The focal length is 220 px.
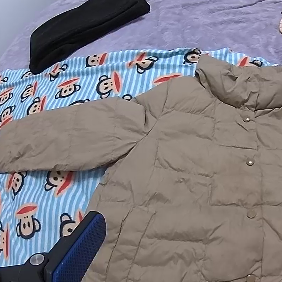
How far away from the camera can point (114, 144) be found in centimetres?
42.0

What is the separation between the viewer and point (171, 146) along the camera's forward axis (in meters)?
0.40

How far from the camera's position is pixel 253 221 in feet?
0.94

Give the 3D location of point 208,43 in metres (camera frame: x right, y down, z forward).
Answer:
(0.187, -0.295, 0.586)

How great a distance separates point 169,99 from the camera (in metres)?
0.45

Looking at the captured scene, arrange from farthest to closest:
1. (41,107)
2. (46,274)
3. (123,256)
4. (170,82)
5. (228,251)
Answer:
(41,107) > (170,82) > (123,256) > (228,251) > (46,274)

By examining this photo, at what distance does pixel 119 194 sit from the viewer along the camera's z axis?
14.57 inches

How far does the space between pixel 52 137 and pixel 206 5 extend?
70.2 cm

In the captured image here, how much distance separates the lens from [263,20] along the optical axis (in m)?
0.62

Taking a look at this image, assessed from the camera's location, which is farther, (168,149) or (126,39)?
(126,39)

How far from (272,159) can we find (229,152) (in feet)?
0.28

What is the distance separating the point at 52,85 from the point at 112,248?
1.615 feet

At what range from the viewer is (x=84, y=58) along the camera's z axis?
614 mm

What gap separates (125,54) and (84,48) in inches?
8.11

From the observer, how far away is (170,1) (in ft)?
2.46

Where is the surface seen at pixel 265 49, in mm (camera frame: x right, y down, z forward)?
(363, -290, 546)

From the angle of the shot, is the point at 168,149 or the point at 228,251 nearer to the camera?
the point at 228,251

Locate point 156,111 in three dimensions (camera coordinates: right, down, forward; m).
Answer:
(0.030, -0.060, 0.441)

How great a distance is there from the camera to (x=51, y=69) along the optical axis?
65.1 cm

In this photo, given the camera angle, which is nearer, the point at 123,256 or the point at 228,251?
the point at 228,251

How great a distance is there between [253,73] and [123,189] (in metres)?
0.37

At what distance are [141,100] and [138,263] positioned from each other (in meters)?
0.32

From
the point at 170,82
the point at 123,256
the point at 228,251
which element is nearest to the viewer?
the point at 228,251
